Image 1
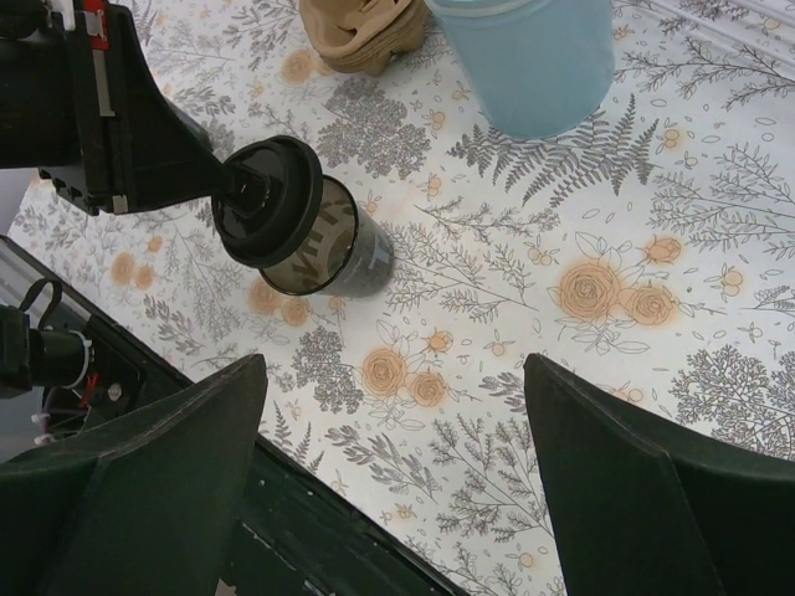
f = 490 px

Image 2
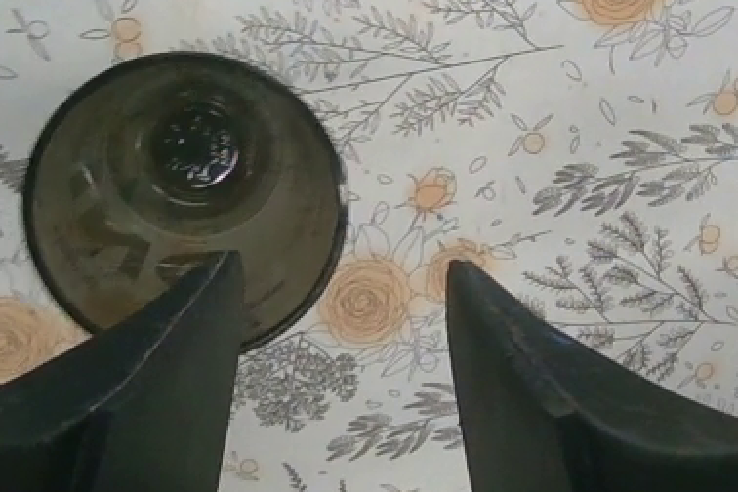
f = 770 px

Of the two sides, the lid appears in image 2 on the left.
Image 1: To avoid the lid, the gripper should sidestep right.
